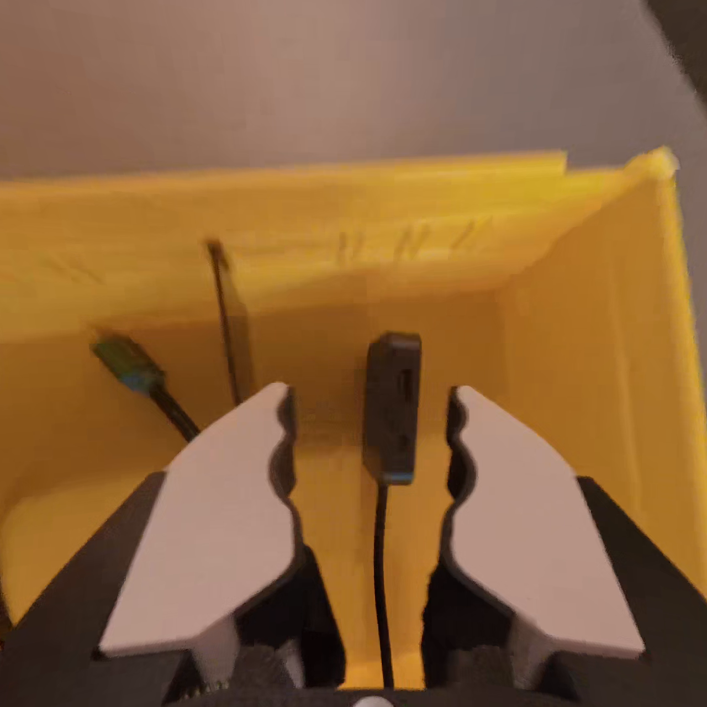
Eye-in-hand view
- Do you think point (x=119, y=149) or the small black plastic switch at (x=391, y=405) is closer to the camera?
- The small black plastic switch at (x=391, y=405).
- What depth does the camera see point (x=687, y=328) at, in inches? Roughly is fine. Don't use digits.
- Six inches.
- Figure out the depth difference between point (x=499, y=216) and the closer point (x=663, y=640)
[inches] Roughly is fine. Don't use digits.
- Four inches.
